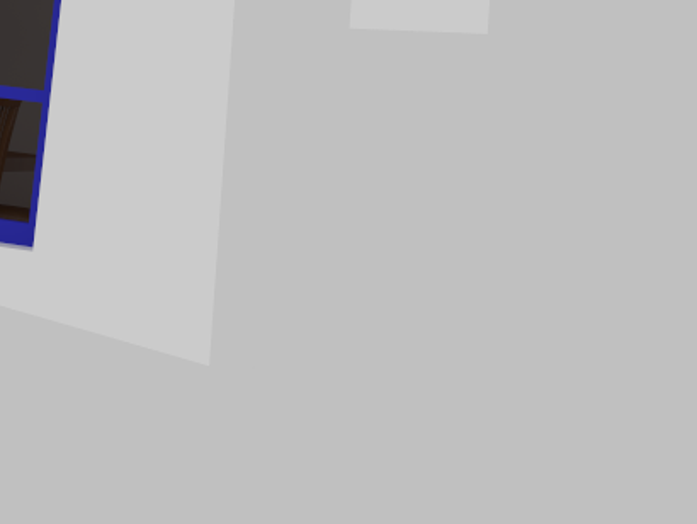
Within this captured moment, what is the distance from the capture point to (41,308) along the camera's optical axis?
3694mm

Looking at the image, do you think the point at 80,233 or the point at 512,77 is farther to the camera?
the point at 80,233

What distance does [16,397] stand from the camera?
3726mm

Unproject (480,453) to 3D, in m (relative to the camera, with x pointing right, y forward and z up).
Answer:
(0.30, 3.48, -0.43)

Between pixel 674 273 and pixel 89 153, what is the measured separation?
140 centimetres

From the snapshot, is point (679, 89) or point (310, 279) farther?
point (310, 279)

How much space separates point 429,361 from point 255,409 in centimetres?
43

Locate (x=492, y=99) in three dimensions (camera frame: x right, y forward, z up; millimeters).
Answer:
(326, 3414, 368)

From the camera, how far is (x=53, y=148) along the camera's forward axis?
12.0 feet

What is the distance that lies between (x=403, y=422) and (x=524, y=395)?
0.29 m

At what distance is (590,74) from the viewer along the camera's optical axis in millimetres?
3363

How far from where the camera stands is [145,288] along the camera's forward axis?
363cm

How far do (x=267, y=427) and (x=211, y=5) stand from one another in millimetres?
1004

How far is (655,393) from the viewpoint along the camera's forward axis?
133 inches

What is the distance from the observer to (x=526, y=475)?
3.46 metres

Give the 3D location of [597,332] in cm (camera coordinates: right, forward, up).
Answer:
(55, 340, -15)

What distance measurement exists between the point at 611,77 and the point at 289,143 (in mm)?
756

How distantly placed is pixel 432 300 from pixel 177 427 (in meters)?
0.69

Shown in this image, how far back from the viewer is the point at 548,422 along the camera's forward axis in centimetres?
344

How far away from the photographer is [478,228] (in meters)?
3.44

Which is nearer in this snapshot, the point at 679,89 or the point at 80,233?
the point at 679,89
